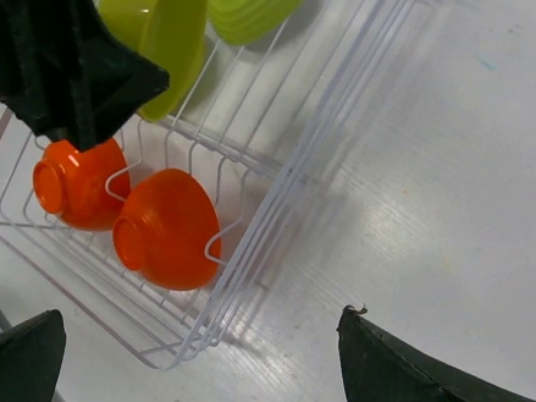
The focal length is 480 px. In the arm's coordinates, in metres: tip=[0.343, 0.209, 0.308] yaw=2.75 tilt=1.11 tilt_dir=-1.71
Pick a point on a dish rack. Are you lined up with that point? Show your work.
Dish rack: at (259, 119)
Going straight down, the gripper lands at: (368, 338)
Gap right in the picture: about -0.095 m
Gap up in the picture: about 0.217 m
Picture right, in the arm's axes = (cos(yaw), sin(yaw)) = (cos(2.75), sin(2.75)) = (-0.924, 0.382)
Picture up, in the arm's axes = (-sin(yaw), cos(yaw)) = (-0.382, -0.924)
Move = gap right * picture right + gap up * picture up = -0.095 * (-0.924, 0.382) + 0.217 * (-0.382, -0.924) = (0.005, -0.237) m
Target = tip + move = (0.343, 0.209) + (0.005, -0.237) = (0.348, -0.028) m
Distance to move = sqrt(0.005^2 + (-0.237)^2) = 0.237 m
Lined up (within 0.02 m)? 0.237 >= 0.02, so no
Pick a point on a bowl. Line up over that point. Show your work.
Bowl: at (166, 224)
Going straight down, the gripper lands at: (368, 338)
Gap right in the picture: about -0.137 m
Gap up in the picture: about 0.090 m
Picture right, in the arm's axes = (cos(yaw), sin(yaw)) = (cos(2.75), sin(2.75)) = (-0.924, 0.382)
Picture up, in the arm's axes = (-sin(yaw), cos(yaw)) = (-0.382, -0.924)
Move = gap right * picture right + gap up * picture up = -0.137 * (-0.924, 0.382) + 0.090 * (-0.382, -0.924) = (0.092, -0.135) m
Target = tip + move = (0.343, 0.209) + (0.092, -0.135) = (0.435, 0.074) m
Distance to move = sqrt(0.092^2 + (-0.135)^2) = 0.163 m
Lined up already (within 0.02 m)? 0.163 >= 0.02, so no
